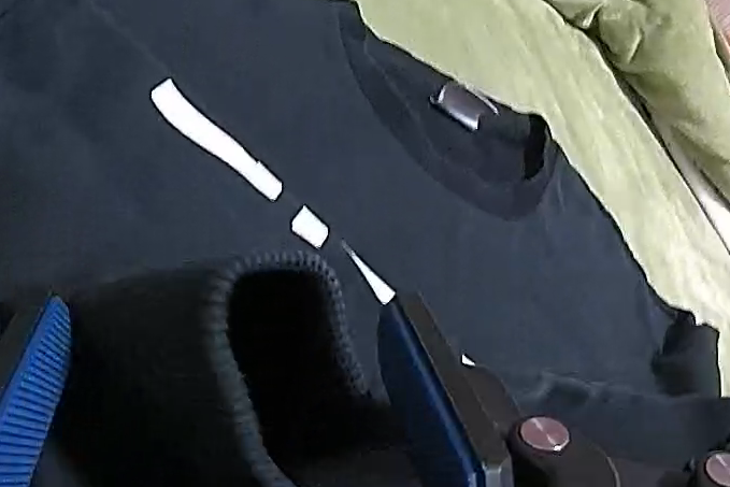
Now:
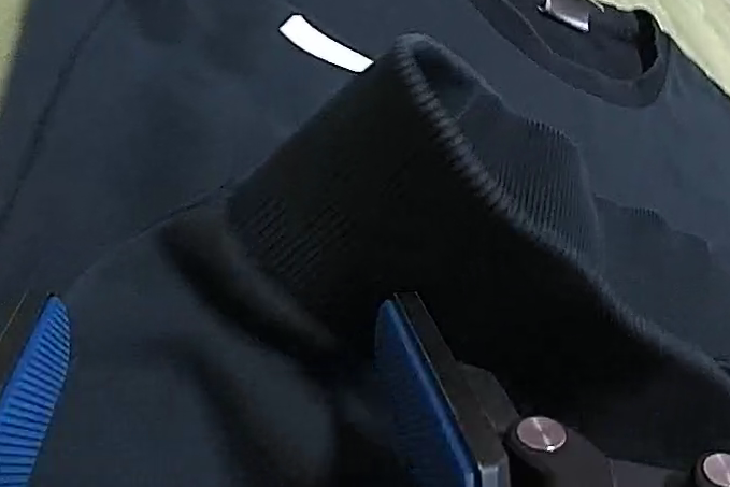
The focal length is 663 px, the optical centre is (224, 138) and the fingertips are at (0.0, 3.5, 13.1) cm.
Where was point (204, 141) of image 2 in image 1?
[44, 210]
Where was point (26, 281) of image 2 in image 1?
out of view
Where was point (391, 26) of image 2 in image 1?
[269, 103]
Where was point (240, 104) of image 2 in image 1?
[87, 174]
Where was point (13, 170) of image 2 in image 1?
out of view
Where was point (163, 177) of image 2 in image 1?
out of view
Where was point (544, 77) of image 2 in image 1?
[418, 176]
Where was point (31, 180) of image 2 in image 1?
out of view
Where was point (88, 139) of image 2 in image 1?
out of view
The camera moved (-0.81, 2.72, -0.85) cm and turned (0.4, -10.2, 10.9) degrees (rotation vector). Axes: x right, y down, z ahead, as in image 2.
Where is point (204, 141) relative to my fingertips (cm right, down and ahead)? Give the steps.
Same point in image 1: (44, 210)
Lens distortion: small
Without the rotation = (44, 210) rotated by (-0.4, 10.2, -10.9) degrees = (182, 233)
Shift in y = 233 - 141 = 92 px
Pixels from centre = 233 - 138 = 95 px
Depth = (focal length * move down - pixels from centre * move ahead) / shift = (663 * 2.72 - 95 * (-0.85)) / 92 = (1803.36 - (-80.75)) / 92 = 1884.11 / 92 = 20.5 cm
Right of the camera = (x - centre x) * depth / focal length = (204 - 224) * 20.5 / 663 = -0.6 cm
Down from the camera = (y - centre y) * depth / focal length = (141 - 138) * 20.5 / 663 = 0.1 cm
Offset = (right, down, depth) - fingertips = (-0.6, 0.1, 20.5) - (0.0, 3.5, 13.1) = (-0.6, -3.4, 7.4) cm
If I closed now, would that point be between the fingertips? no
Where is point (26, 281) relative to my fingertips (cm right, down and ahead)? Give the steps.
Same point in image 1: out of view, so can't triangulate
Depth by eye ~ 15.5 cm
Right of the camera ~ -4.9 cm
Down from the camera ~ 3.5 cm
Offset = (right, down, depth) - fingertips = (-4.9, 3.5, 15.5) - (0.0, 3.5, 13.1) = (-4.9, 0.0, 2.4) cm
If I closed now, would that point be between the fingertips? no
